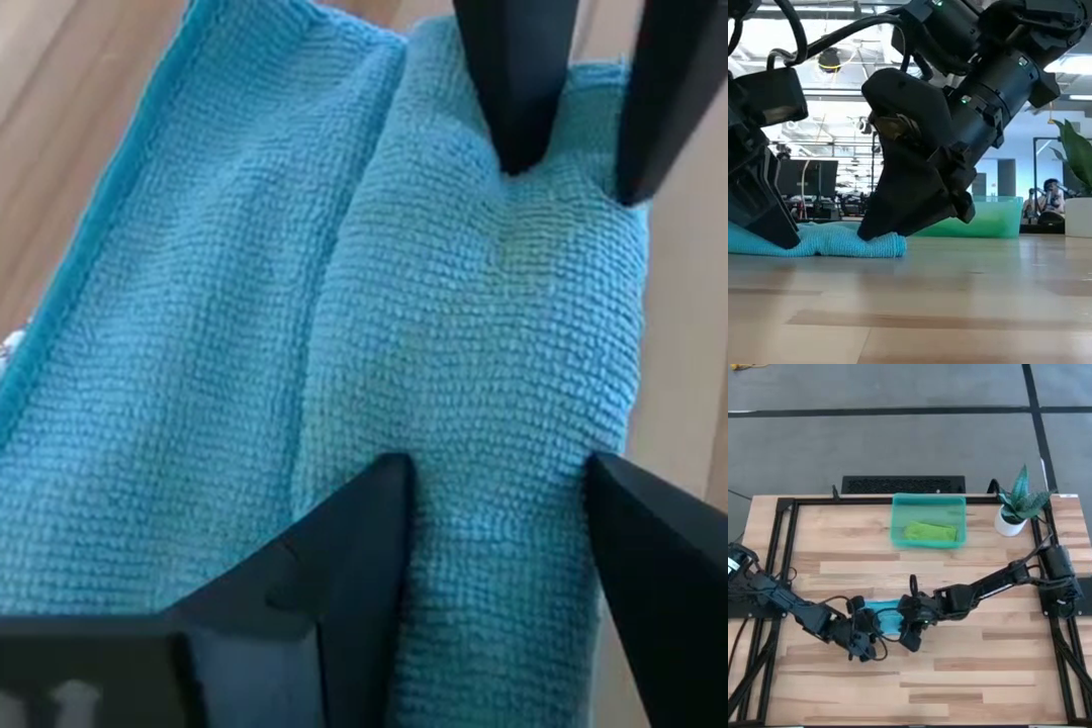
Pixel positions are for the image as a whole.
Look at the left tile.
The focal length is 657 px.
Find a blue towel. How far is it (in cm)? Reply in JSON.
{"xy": [468, 385], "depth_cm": 10.7}
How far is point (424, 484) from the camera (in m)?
0.104
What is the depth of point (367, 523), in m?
0.080
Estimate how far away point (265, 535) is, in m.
0.114
